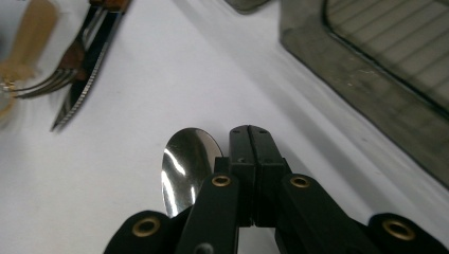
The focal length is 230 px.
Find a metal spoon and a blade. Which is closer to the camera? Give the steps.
Metal spoon: pixel (192, 150), depth ≈ 9.3 cm
Blade: pixel (79, 88), depth ≈ 15.3 cm
Depths: 9.3 < 15.3
Answer: metal spoon
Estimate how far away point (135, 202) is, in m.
0.114
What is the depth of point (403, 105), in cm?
8.8
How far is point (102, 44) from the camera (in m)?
0.168
